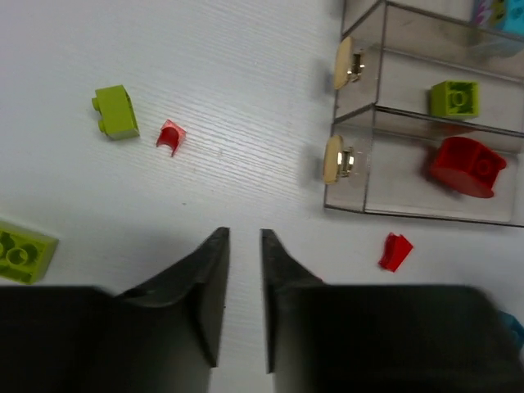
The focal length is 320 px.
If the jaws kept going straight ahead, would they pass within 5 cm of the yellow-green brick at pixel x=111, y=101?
No

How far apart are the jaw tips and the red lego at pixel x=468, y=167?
23.3 cm

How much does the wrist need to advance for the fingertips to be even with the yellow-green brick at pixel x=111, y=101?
11.2 cm

